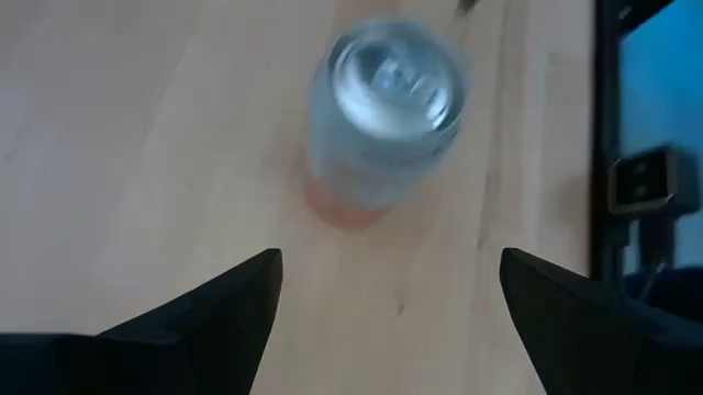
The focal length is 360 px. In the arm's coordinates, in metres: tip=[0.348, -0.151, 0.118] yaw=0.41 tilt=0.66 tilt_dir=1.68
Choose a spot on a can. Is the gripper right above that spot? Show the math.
Can: at (387, 99)
Going straight down, the gripper lands at: (327, 284)
Error right in the picture ≈ 0.004 m
Error up in the picture ≈ 0.062 m
Picture right, in the arm's axes = (cos(yaw), sin(yaw)) = (cos(0.41), sin(0.41)) = (0.917, 0.399)
Picture up, in the arm's axes = (-sin(yaw), cos(yaw)) = (-0.399, 0.917)
Move = error right * picture right + error up * picture up = 0.004 * (0.917, 0.399) + 0.062 * (-0.399, 0.917) = (-0.021, 0.058) m
New position = tip + move = (0.348, -0.151) + (-0.021, 0.058) = (0.327, -0.093) m
Length of the move = sqrt((-0.021)^2 + 0.058^2) = 0.062 m
Lined up (within 0.02 m)? 0.062 >= 0.02, so no
